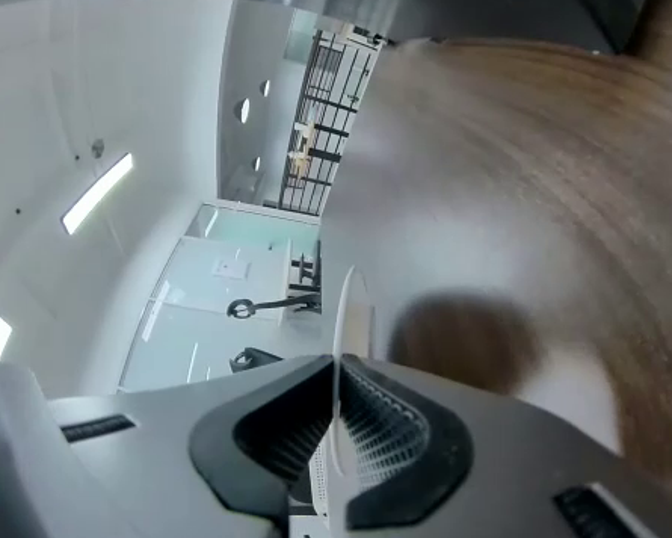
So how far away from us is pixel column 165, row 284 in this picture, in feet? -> 8.4 feet.
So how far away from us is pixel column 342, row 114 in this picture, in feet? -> 10.4 feet.
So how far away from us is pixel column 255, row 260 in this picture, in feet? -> 10.7 feet.
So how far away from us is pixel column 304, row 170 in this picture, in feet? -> 8.7 feet.
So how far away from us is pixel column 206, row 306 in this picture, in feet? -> 8.5 feet.
